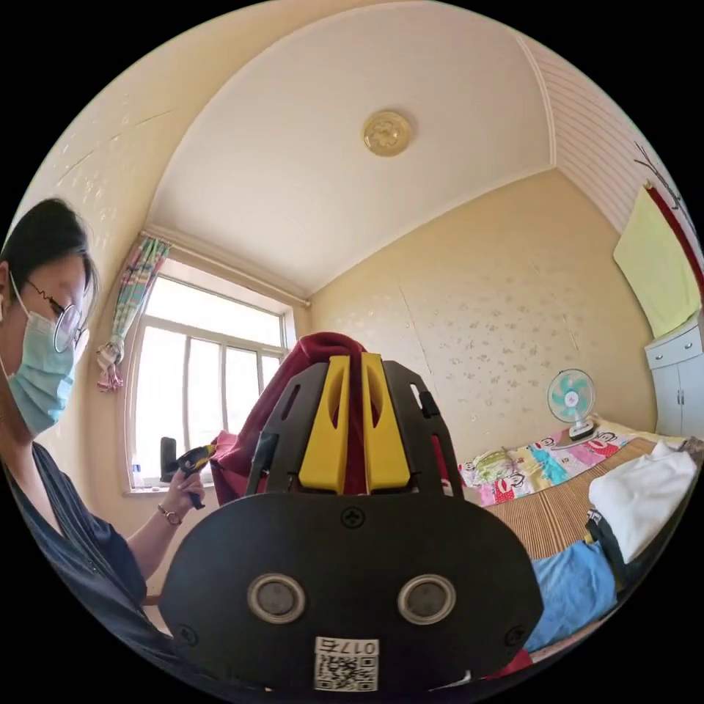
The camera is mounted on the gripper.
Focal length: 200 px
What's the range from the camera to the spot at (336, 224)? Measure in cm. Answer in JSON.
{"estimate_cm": 240.3}
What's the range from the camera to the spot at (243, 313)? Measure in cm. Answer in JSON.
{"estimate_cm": 291.2}
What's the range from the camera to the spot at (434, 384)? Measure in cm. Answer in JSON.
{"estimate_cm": 204.8}
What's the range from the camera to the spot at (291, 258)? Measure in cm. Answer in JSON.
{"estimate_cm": 281.0}
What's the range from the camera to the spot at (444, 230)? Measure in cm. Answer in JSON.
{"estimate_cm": 222.0}
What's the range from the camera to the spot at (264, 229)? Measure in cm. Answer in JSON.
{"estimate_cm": 225.1}
